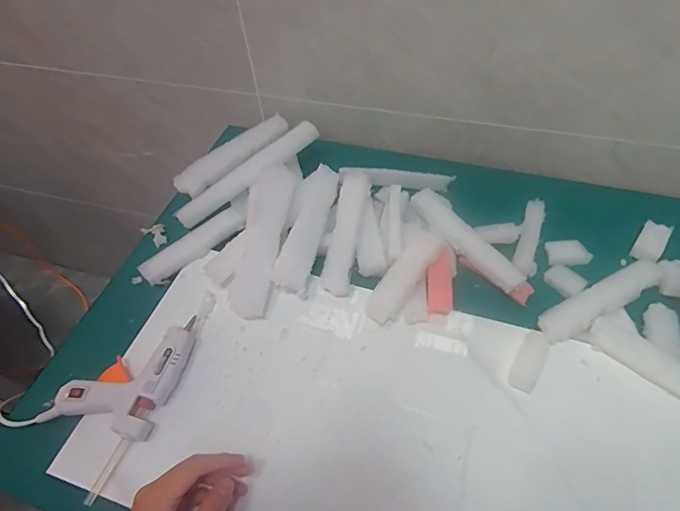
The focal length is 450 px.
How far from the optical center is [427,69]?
2.150ft

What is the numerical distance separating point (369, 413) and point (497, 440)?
0.416 feet

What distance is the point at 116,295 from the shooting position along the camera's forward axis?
579mm

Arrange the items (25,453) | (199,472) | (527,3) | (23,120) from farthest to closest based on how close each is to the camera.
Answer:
1. (23,120)
2. (527,3)
3. (25,453)
4. (199,472)

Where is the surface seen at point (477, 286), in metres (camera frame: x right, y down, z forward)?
(0.172, 0.038, 0.563)

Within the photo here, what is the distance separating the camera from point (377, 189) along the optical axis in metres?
0.666

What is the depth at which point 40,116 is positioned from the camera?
114.5cm

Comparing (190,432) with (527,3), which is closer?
(190,432)

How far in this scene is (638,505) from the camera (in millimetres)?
399

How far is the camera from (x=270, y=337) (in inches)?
20.65

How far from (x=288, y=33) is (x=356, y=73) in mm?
120

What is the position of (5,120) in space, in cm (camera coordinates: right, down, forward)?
(-86.5, -34.8, 116.5)

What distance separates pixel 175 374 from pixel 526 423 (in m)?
0.371

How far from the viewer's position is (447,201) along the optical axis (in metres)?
0.634

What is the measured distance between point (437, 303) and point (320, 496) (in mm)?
240

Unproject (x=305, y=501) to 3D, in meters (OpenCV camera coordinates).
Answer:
(-0.033, 0.230, 0.423)

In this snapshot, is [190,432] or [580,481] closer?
[580,481]

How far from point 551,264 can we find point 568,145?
0.209 m

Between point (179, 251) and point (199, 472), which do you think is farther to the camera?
point (179, 251)

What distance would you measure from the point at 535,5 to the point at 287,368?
535 mm

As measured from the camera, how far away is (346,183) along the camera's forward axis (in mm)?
601

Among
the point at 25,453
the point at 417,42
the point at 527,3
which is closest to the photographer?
the point at 25,453

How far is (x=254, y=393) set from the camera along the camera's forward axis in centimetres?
48.9
